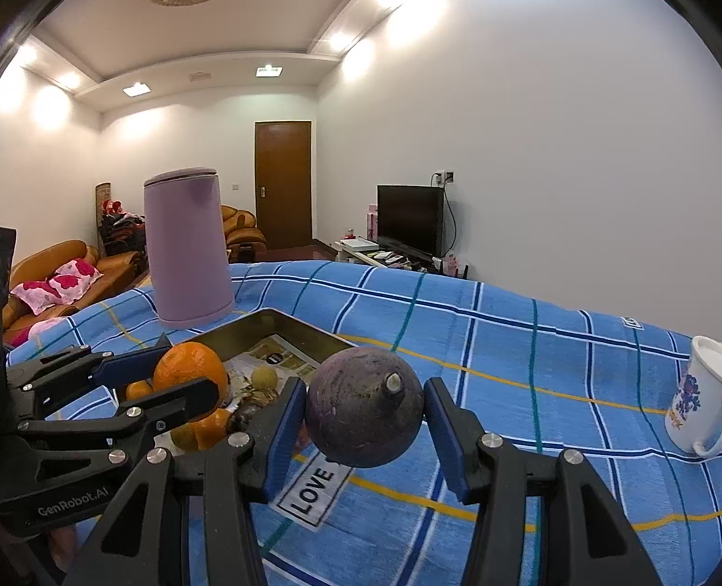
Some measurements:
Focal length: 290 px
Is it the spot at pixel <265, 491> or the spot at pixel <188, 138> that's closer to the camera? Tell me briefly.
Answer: The spot at pixel <265, 491> is in front.
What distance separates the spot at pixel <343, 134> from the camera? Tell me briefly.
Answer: It's roughly 308.7 centimeters from the lens.
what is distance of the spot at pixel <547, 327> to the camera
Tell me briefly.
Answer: 28.5 centimeters from the camera.
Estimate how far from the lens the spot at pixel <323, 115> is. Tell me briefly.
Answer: The spot at pixel <323, 115> sits about 360.2 centimeters away.
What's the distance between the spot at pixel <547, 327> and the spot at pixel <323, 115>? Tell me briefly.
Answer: 430.2 centimeters
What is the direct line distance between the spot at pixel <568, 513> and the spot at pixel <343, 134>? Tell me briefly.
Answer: Around 363.5 centimeters.
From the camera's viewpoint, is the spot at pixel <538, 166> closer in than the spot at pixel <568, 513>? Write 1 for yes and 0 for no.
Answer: 0
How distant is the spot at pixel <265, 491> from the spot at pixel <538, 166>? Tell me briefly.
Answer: They're about 152.5 centimeters apart.
